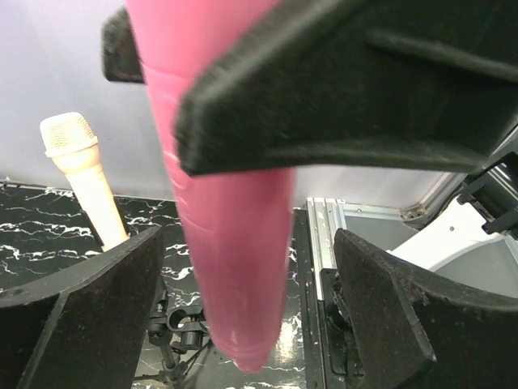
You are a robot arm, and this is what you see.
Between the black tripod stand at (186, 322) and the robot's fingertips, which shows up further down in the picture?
The black tripod stand at (186, 322)
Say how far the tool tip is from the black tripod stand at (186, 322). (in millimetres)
Approx. 153 mm
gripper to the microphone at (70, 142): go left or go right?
Left
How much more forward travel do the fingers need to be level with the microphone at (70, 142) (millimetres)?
Approx. 153 mm
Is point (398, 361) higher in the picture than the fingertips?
No
